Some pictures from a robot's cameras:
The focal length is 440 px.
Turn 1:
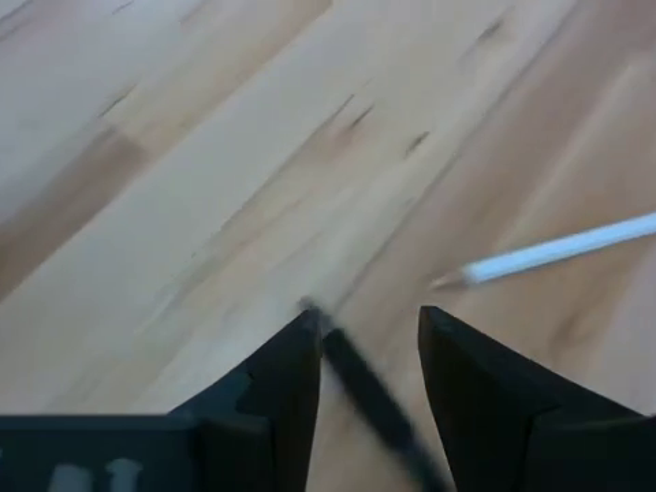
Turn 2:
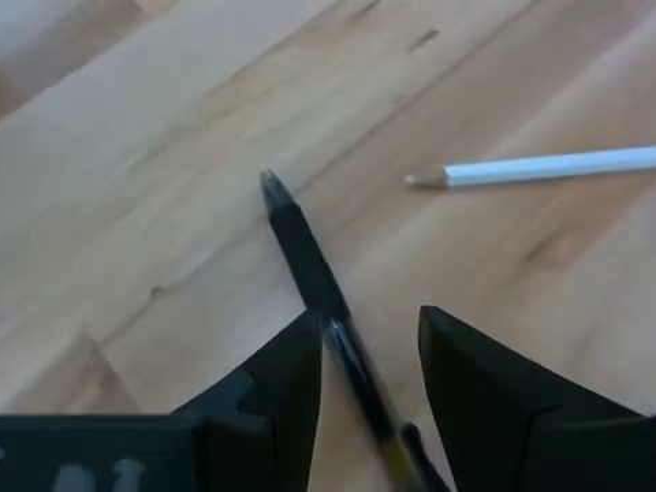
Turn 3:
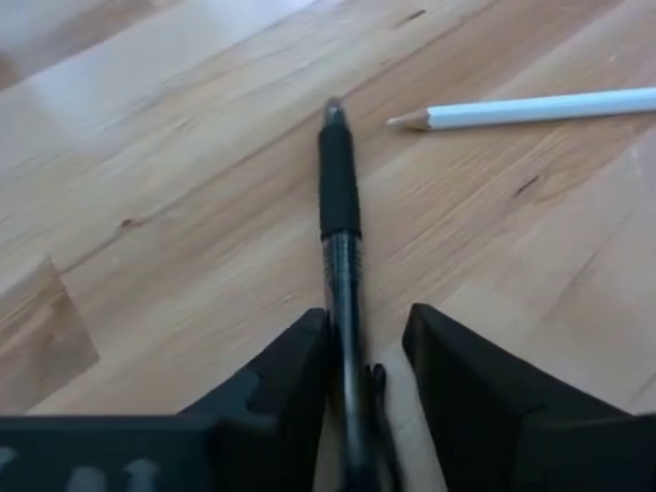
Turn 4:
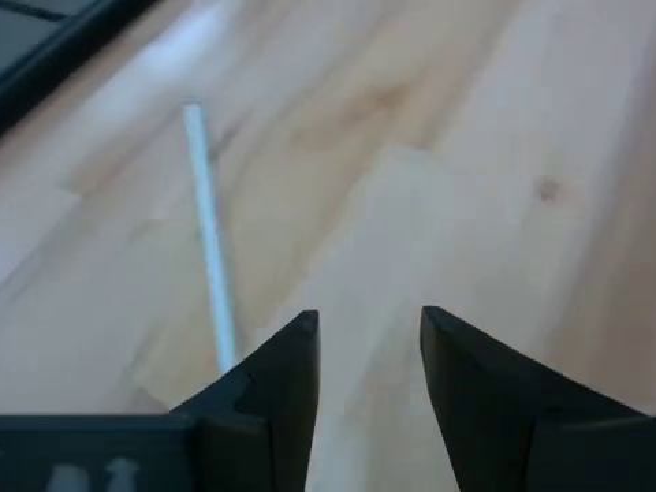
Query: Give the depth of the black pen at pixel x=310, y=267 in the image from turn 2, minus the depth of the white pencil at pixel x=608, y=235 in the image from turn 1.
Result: -2.8 cm
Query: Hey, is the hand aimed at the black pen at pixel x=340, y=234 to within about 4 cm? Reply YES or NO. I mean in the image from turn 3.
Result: YES
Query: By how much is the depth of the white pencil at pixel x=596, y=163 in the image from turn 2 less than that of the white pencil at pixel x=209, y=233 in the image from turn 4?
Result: 6.3 cm
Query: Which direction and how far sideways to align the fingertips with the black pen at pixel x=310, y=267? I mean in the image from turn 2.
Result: 1.5 cm left
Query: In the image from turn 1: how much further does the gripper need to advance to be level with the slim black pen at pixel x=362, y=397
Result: roughly 1.8 cm
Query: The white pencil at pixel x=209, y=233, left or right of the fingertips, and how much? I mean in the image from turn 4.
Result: 6.5 cm left
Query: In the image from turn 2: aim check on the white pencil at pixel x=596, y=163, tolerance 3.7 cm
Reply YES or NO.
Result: NO
